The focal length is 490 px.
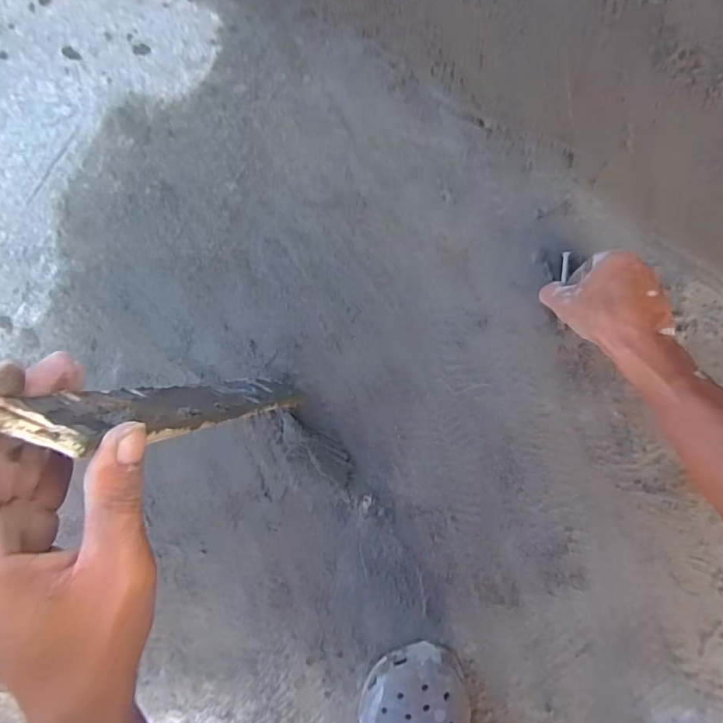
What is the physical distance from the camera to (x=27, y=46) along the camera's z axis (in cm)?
58.9

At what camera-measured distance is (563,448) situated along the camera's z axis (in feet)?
1.76

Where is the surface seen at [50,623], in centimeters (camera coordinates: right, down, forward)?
(-11.5, 9.7, 17.7)

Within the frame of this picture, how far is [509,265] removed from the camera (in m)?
0.54

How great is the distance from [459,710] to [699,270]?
0.51m

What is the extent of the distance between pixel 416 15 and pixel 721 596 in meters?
0.64

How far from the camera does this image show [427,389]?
1.823ft

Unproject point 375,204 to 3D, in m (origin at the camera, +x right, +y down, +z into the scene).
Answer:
(0.014, -0.176, 0.550)

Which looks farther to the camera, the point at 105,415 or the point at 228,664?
the point at 228,664

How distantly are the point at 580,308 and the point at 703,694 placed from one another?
0.42 metres

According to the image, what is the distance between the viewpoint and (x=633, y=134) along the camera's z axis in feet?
1.31

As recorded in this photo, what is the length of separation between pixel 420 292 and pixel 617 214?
20.9 cm

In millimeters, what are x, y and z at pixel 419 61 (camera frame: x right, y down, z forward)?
(59, -309, 505)

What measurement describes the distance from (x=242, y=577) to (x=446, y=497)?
0.870 ft

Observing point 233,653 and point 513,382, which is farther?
point 233,653

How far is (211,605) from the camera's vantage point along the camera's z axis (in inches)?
23.39

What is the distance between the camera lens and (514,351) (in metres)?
0.54

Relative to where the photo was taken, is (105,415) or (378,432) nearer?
(105,415)

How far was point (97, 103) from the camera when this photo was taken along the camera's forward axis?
583 mm

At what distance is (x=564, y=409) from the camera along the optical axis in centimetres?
53.4

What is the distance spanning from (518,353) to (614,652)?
33.2 cm
